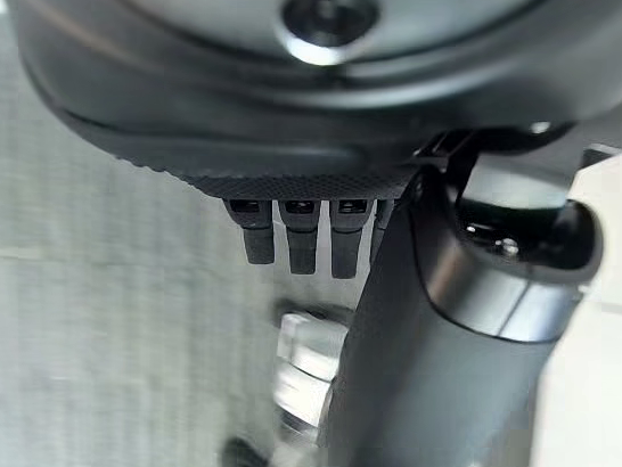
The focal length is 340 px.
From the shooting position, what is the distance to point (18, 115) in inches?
21.68

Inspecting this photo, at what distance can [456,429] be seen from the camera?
0.198 feet

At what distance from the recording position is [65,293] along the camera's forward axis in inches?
22.62

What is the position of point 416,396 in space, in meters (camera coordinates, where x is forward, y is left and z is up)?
(0.060, -0.019, -0.030)

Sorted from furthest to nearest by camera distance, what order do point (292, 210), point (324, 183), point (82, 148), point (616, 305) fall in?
point (82, 148)
point (616, 305)
point (292, 210)
point (324, 183)

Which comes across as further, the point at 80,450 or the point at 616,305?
the point at 80,450

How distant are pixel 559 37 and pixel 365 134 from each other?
2.6cm

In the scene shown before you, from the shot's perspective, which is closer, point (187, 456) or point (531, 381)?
point (531, 381)

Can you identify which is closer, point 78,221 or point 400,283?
point 400,283

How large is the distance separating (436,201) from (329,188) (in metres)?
0.042

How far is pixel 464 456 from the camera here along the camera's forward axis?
63 millimetres

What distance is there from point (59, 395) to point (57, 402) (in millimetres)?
13

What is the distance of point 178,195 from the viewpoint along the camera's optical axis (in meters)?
0.568

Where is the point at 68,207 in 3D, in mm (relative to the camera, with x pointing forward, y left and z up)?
(567, 379, 38)

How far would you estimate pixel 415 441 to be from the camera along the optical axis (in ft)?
0.210

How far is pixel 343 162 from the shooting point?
6.3cm

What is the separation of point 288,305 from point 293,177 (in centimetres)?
52.1

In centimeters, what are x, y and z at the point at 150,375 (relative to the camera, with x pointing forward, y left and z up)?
(58.5, 27.2, -24.2)

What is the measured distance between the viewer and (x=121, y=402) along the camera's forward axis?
23.10 inches

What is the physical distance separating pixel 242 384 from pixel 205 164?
608 mm

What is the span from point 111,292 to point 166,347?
5.03 inches

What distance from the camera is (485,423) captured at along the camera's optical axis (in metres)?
0.059

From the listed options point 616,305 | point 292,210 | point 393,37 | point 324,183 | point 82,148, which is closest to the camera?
point 393,37
